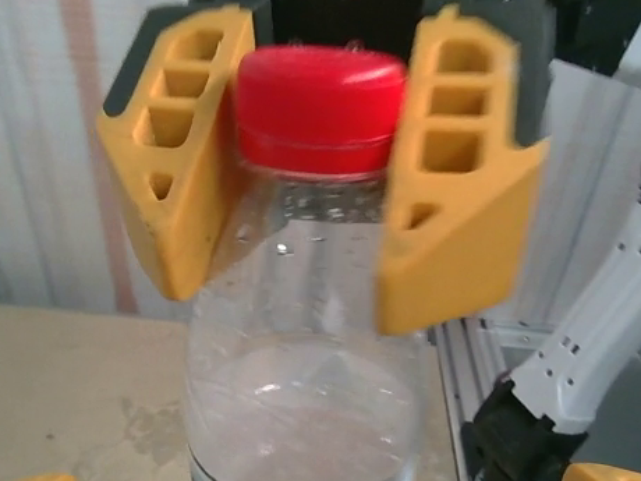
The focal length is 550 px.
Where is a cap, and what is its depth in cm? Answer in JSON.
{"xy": [319, 95], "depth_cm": 9.3}
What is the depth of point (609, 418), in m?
0.67
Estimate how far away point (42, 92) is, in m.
0.67
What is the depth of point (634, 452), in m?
0.63
